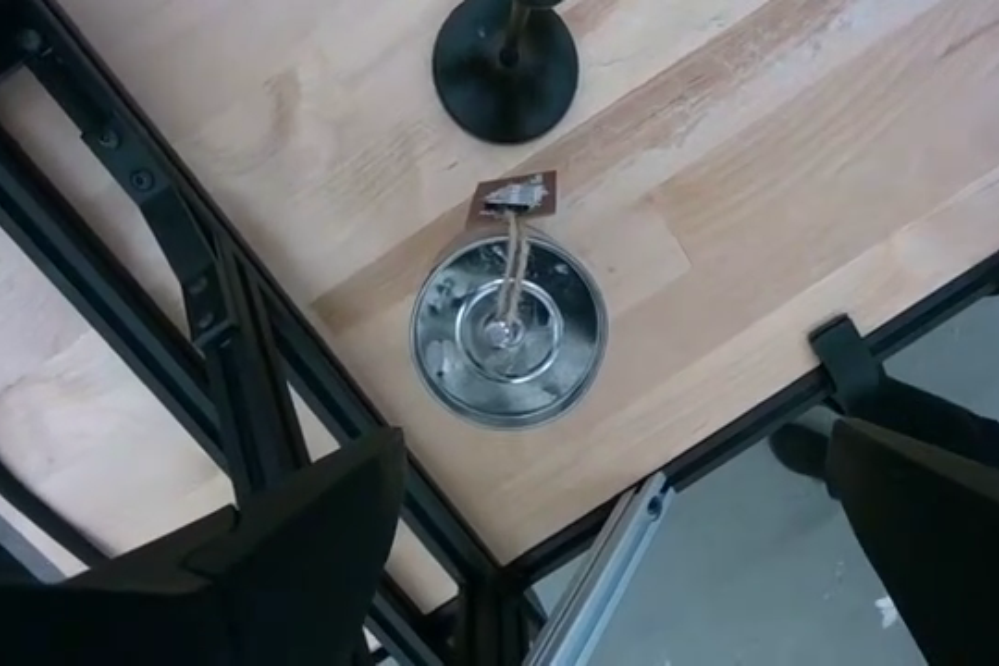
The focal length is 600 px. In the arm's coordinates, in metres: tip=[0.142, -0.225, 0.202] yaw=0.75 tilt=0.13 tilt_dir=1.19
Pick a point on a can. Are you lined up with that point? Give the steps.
Can: pixel (509, 378)
Going straight down, the gripper lands at: (549, 296)
Gap right in the image ~ -0.016 m
Gap up in the image ~ -0.032 m
Image right, in the arm's axes = (cos(yaw), sin(yaw)) = (cos(0.75), sin(0.75)) = (0.732, 0.682)
Image up, in the arm's axes = (-sin(yaw), cos(yaw)) = (-0.682, 0.732)
Move = gap right * image right + gap up * image up = -0.016 * (0.732, 0.682) + (-0.032) * (-0.682, 0.732) = (0.010, -0.034) m
Goal = tip + move = (0.142, -0.225) + (0.010, -0.034) = (0.152, -0.259) m
Distance to move = sqrt(0.010**2 + (-0.034)**2) = 0.035 m
Lined up (within 0.02 m)? 0.035 >= 0.02, so no
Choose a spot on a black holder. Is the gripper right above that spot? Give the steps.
Black holder: pixel (505, 52)
Going straight down, the gripper lands at: (549, 296)
Gap right in the image ~ -0.012 m
Gap up in the image ~ 0.096 m
Image right, in the arm's axes = (cos(yaw), sin(yaw)) = (cos(0.75), sin(0.75)) = (0.732, 0.682)
Image up, in the arm's axes = (-sin(yaw), cos(yaw)) = (-0.682, 0.732)
Move = gap right * image right + gap up * image up = -0.012 * (0.732, 0.682) + 0.096 * (-0.682, 0.732) = (-0.074, 0.062) m
Goal = tip + move = (0.142, -0.225) + (-0.074, 0.062) = (0.068, -0.163) m
Distance to move = sqrt((-0.074)**2 + 0.062**2) = 0.097 m
Lined up (within 0.02 m)? 0.097 >= 0.02, so no
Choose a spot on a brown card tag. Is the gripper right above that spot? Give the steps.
Brown card tag: pixel (522, 195)
Going straight down, the gripper lands at: (549, 296)
Gap right in the image ~ -0.008 m
Gap up in the image ~ 0.035 m
Image right, in the arm's axes = (cos(yaw), sin(yaw)) = (cos(0.75), sin(0.75)) = (0.732, 0.682)
Image up, in the arm's axes = (-sin(yaw), cos(yaw)) = (-0.682, 0.732)
Move = gap right * image right + gap up * image up = -0.008 * (0.732, 0.682) + 0.035 * (-0.682, 0.732) = (-0.030, 0.020) m
Goal = tip + move = (0.142, -0.225) + (-0.030, 0.020) = (0.112, -0.205) m
Distance to move = sqrt((-0.030)**2 + 0.020**2) = 0.036 m
Lined up (within 0.02 m)? 0.036 >= 0.02, so no
